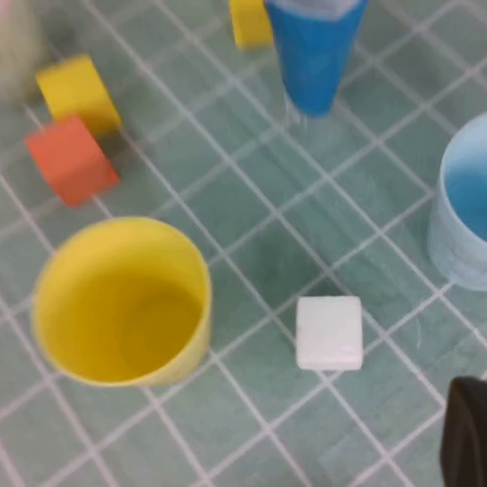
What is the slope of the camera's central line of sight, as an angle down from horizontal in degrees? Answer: 67 degrees
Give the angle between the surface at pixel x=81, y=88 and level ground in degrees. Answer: 11 degrees
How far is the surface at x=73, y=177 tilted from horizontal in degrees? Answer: 89 degrees
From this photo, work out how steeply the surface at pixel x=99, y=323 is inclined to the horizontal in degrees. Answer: 79 degrees
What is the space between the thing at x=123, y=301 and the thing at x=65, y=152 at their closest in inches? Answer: 3 inches
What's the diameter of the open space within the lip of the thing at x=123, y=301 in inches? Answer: 3 inches
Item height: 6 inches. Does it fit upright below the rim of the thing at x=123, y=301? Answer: No
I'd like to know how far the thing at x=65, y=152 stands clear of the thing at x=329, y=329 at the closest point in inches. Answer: 6 inches
